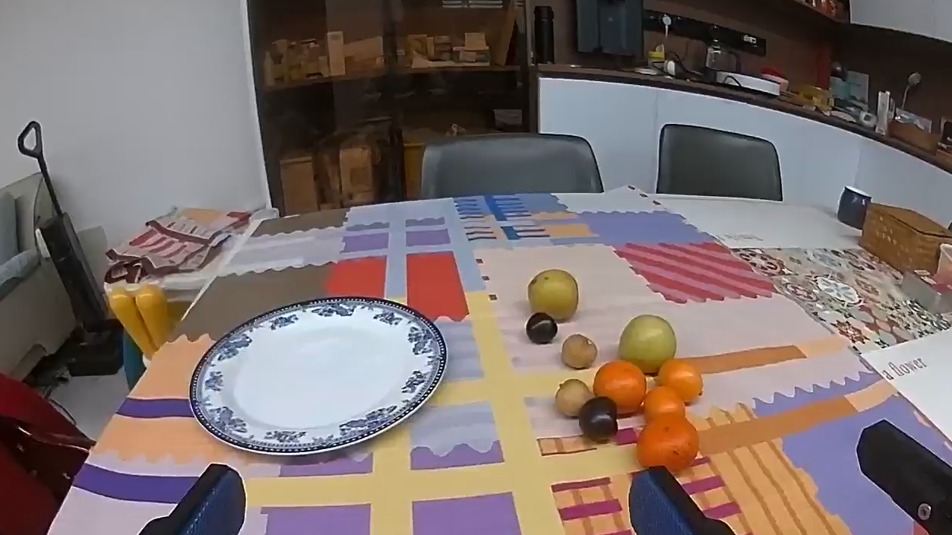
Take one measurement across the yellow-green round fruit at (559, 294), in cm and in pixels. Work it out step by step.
Actual span ~ 4.6 cm
Opposite edges: (528, 294), (577, 294)
Apparent span = 577 - 528 = 49 px
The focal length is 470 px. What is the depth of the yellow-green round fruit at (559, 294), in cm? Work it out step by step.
Distance = focal length * actual span / apparent span = 470 * 4.6 / 49 = 44.1 cm
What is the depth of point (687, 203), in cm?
78.5
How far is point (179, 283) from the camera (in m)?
1.205
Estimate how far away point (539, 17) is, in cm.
127.0
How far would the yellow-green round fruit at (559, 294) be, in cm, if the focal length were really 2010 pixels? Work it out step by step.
Distance = focal length * actual span / apparent span = 2010 * 4.6 / 49 = 188.7 cm
